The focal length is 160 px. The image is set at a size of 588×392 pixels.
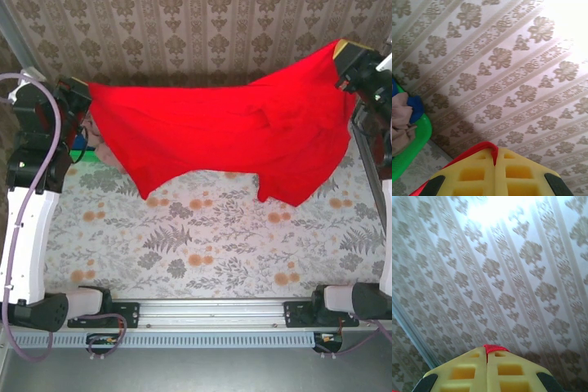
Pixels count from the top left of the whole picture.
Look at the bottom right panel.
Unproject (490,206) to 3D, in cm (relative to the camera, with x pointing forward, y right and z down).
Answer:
(45.5, 0.0, -25.1)

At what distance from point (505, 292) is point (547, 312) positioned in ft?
0.514

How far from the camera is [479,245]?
523 mm

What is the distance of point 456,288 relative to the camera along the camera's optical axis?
2.129 ft

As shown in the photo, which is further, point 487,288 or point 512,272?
point 487,288

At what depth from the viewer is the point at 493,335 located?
0.685 meters

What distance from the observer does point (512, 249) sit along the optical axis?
488 millimetres

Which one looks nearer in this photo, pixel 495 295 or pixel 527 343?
pixel 495 295

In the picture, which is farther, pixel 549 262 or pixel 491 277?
pixel 491 277

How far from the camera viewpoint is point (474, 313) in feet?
2.210

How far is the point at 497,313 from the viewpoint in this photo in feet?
2.046

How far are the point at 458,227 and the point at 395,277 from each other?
1.539 feet

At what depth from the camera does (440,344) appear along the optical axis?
2.907ft

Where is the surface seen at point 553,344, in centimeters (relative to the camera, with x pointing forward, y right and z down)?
(58.5, 23.1, 18.4)

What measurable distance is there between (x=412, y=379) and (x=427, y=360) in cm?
12.5

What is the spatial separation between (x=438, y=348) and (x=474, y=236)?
68.9cm

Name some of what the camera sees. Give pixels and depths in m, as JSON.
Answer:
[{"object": "red tuft", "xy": [497, 348], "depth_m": 0.087}]

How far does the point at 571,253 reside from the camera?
0.431m
